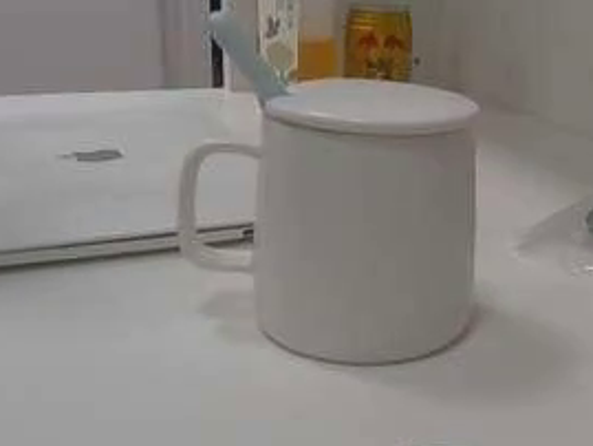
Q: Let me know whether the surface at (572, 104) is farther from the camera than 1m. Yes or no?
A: No.
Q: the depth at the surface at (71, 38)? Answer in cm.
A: 229
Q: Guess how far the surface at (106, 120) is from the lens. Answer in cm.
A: 68
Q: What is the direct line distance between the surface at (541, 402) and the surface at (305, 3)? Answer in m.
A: 0.53
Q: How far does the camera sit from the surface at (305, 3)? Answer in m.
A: 0.77
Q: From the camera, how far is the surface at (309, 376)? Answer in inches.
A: 13
